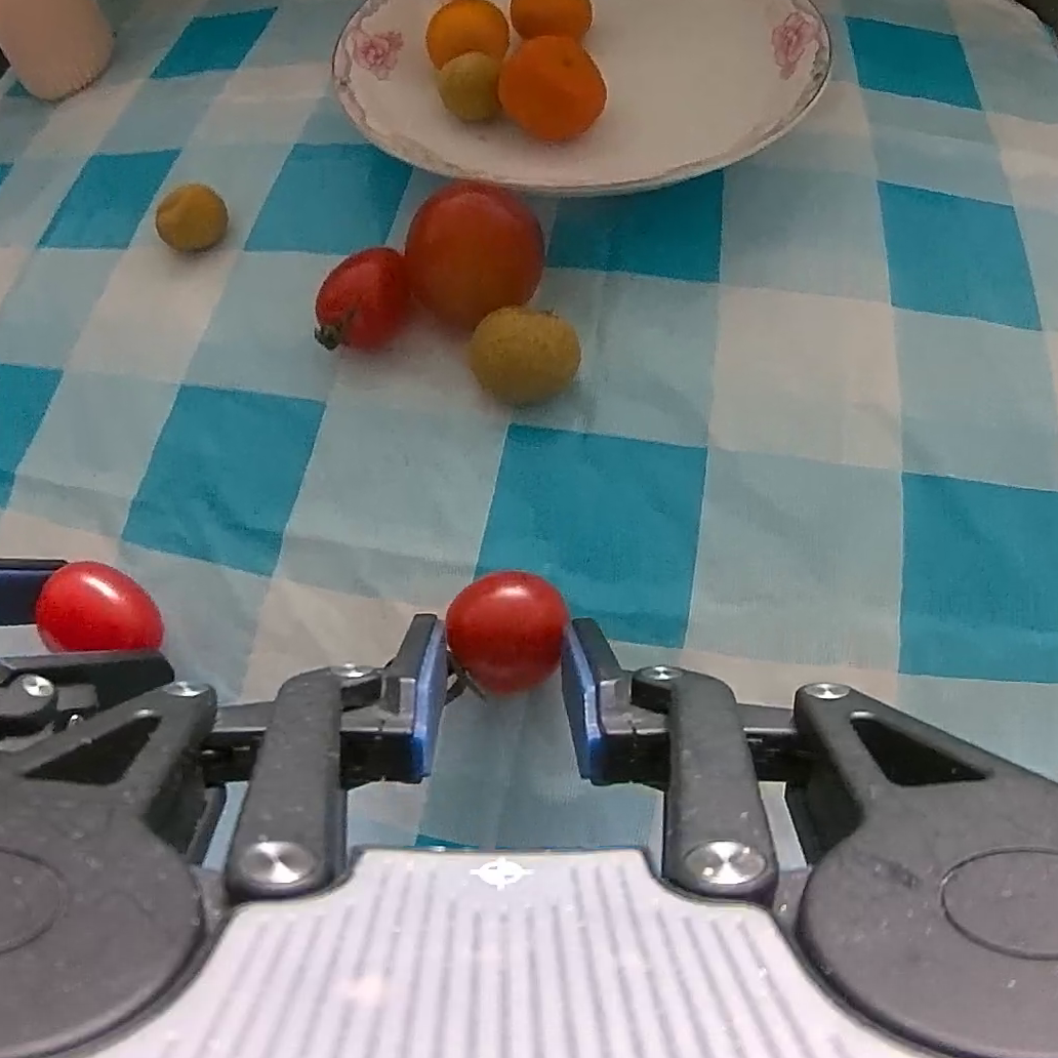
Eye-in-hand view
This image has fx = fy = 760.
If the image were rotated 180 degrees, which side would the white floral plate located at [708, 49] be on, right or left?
left

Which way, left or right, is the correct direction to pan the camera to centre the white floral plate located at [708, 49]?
right

